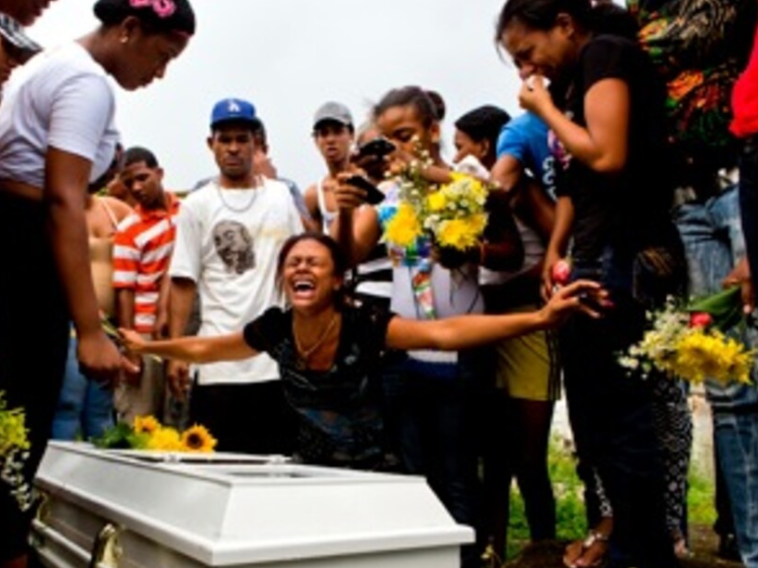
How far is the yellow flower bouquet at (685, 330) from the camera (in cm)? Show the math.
Edges: (617, 357), (753, 357)
Actual size ≈ 30.8 cm
Size in pixels = 753 − 617 = 136 px
Focal length ≈ 980 px
Depth = focal length × actual size / size in pixels = 980 × 30.8 / 136 = 221.9 cm
